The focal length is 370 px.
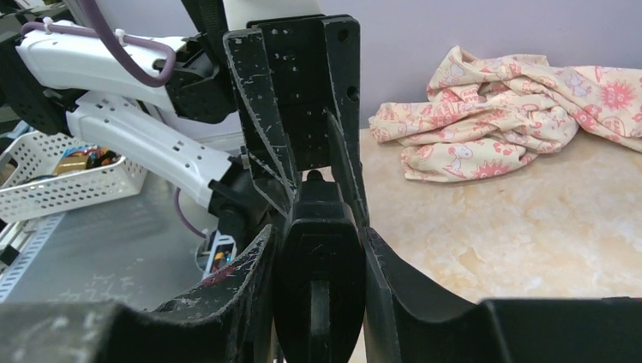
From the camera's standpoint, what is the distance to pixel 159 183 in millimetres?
745

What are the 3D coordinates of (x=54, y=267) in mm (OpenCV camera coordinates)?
(-448, 145, 635)

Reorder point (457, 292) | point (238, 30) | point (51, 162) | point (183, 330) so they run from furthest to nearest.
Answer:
point (51, 162)
point (457, 292)
point (238, 30)
point (183, 330)

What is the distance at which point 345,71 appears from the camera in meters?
0.216

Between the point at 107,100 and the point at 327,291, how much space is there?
18.02 inches

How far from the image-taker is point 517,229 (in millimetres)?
493

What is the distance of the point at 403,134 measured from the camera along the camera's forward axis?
2.144 feet

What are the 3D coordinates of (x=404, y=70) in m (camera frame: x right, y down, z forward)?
(0.160, -0.212, 0.704)

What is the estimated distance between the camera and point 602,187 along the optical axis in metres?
0.509

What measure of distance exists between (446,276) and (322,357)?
15.94 inches

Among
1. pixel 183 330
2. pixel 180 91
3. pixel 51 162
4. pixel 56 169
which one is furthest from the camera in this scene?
pixel 51 162

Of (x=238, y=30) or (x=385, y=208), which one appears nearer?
(x=238, y=30)

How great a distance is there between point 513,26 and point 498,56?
0.056 m

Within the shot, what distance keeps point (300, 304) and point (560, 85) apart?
62.0cm

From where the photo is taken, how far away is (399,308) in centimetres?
7.2

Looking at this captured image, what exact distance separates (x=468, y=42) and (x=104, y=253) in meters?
0.735

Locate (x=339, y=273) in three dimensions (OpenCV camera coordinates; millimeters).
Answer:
(6, 28, 113)

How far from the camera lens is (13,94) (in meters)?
0.433

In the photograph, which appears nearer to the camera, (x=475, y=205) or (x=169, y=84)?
(x=169, y=84)

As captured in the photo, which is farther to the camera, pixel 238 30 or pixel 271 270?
pixel 238 30

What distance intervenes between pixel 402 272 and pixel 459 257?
16.93 inches

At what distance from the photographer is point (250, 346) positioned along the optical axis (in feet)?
0.270

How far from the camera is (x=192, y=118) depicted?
0.359 meters
